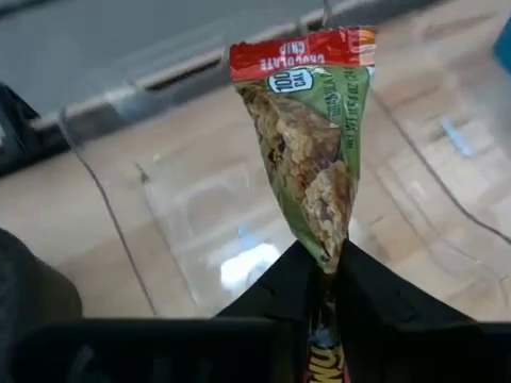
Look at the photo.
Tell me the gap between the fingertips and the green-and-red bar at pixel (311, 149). 3.7 cm
